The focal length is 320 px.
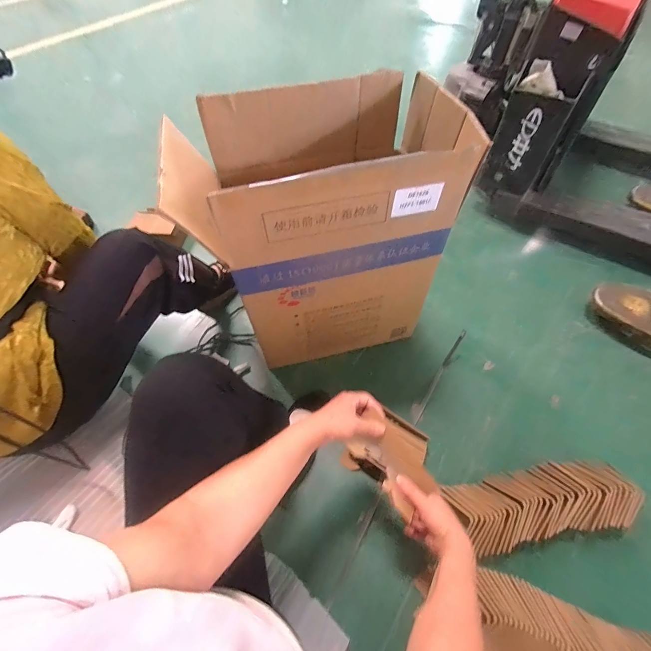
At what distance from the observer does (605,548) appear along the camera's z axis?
24.73 inches

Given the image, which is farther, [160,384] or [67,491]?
[67,491]

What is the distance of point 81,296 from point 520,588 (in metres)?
0.915

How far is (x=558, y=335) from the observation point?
90.1cm

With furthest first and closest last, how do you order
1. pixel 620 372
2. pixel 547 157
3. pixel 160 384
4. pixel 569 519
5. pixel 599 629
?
pixel 547 157 > pixel 620 372 > pixel 569 519 > pixel 599 629 > pixel 160 384

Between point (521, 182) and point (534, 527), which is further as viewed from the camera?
point (521, 182)

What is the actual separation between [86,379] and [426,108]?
0.814 meters

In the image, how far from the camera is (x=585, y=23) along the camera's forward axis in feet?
2.558

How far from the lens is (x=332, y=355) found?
0.879 m

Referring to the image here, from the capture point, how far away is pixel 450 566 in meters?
0.423

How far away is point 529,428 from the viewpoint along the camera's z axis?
2.581 feet

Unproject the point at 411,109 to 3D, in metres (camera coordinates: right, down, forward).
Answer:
(0.174, -0.440, 0.657)

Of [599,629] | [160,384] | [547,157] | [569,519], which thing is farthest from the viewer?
[547,157]

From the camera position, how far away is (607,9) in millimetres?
751

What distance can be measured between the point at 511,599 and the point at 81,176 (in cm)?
196.5

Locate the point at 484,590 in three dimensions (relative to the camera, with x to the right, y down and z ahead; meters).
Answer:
(0.271, 0.452, 0.550)

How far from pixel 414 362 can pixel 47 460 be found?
0.831 metres

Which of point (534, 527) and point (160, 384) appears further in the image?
point (534, 527)

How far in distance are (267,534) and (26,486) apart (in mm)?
474

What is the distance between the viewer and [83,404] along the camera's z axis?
62.3cm

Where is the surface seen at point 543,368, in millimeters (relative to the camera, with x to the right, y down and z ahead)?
(586, 116, 867)

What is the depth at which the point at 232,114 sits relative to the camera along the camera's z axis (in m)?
0.590

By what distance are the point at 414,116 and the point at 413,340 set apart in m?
0.523
